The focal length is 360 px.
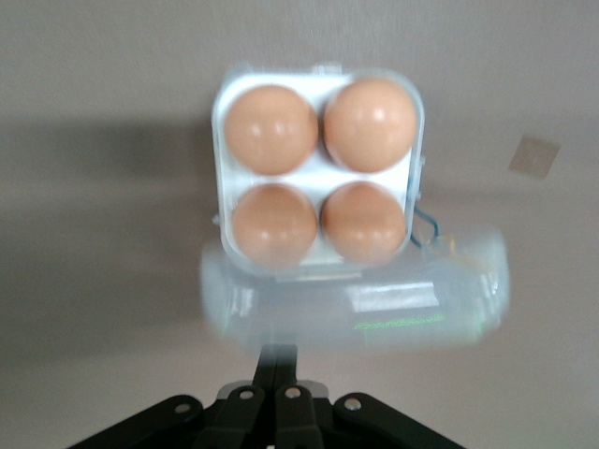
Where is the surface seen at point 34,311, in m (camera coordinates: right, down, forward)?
(-0.164, 0.051, 0.220)

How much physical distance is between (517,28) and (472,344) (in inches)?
8.70

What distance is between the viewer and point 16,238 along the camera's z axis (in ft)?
0.662

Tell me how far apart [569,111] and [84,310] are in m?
0.325

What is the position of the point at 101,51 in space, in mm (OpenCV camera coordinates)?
(-97, -86, 174)

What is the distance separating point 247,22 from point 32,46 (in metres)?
0.102

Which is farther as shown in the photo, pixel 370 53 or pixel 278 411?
pixel 370 53

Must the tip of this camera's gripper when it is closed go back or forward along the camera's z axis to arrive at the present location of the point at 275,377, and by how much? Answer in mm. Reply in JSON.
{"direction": "back", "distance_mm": 33}

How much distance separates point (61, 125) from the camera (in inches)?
7.24

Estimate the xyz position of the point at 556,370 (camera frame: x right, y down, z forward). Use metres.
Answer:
(0.220, 0.124, 0.312)

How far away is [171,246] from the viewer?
8.56 inches

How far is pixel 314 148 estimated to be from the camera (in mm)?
168

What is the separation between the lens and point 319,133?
0.171 metres

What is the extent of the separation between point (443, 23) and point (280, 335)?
18.4 cm

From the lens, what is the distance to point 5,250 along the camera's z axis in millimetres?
203

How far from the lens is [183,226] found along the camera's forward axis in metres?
0.214

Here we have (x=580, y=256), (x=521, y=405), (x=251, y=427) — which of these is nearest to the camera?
(x=251, y=427)

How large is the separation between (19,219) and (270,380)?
0.171m

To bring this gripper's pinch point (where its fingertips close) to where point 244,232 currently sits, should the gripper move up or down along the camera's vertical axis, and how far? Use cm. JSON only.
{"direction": "up", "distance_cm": 6.0}

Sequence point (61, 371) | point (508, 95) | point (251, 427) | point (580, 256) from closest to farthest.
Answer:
point (251, 427)
point (508, 95)
point (61, 371)
point (580, 256)

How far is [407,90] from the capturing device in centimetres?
20.2

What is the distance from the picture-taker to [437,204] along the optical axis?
0.764 feet

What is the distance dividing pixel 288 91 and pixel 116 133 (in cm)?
9.8

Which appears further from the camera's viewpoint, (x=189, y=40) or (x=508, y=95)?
(x=508, y=95)

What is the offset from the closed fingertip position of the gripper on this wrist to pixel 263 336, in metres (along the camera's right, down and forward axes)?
(-0.009, -0.009, 0.014)

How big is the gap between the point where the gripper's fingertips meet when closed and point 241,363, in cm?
10.6

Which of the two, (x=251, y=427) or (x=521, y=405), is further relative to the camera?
(x=521, y=405)
